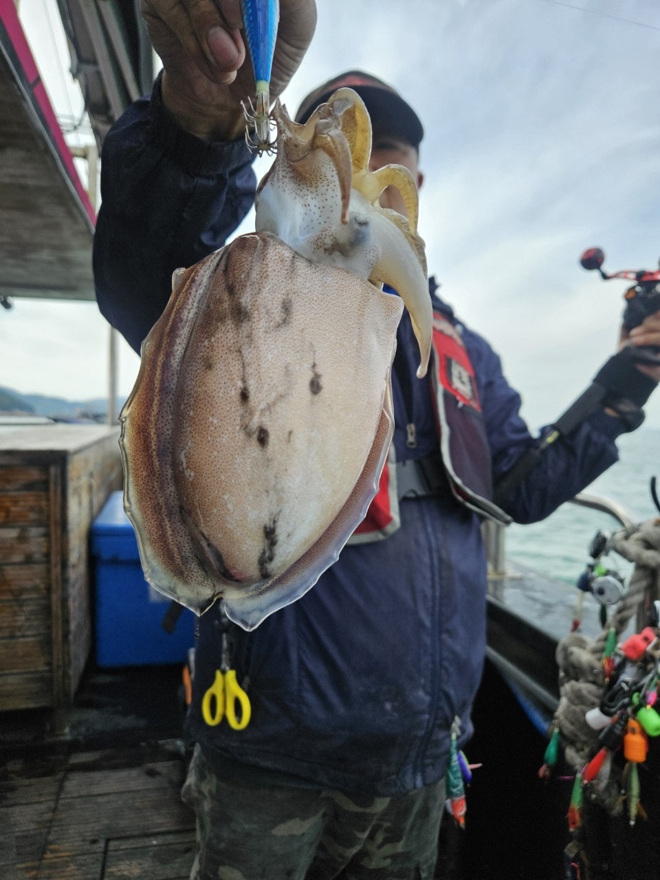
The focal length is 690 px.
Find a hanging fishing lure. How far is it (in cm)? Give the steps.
Position in the image: (456, 784)
Edges: (454, 723), (460, 827)
Span in the image = √((460 − 454)² + (827 − 723)²) = 104 px
Actual span ≈ 12.4 cm
Depth = focal length × actual span ÷ span in the image = 690 × 12.4 ÷ 104 = 82.3 cm
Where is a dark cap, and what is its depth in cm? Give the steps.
Position in the image: (375, 103)
Edges: (314, 89), (423, 126)
Span in the image = √((423 − 314)² + (126 − 89)²) = 115 px
Actual span ≈ 14.3 cm
Depth = focal length × actual span ÷ span in the image = 690 × 14.3 ÷ 115 = 85.8 cm
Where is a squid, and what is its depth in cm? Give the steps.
Position in the image: (278, 379)
Edges: (199, 612), (361, 102)
Span in the image = √((361 − 199)² + (612 − 102)²) = 535 px
Actual span ≈ 32.8 cm
Depth = focal length × actual span ÷ span in the image = 690 × 32.8 ÷ 535 = 42.3 cm
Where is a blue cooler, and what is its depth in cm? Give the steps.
Position in the image: (130, 599)
Edges: (106, 502), (151, 665)
Span in the image = √((151 − 106)² + (665 − 502)²) = 169 px
Actual span ≈ 40.3 cm
Depth = focal length × actual span ÷ span in the image = 690 × 40.3 ÷ 169 = 164.5 cm
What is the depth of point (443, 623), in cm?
77.1
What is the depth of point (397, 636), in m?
0.748
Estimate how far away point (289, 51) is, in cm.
50.5
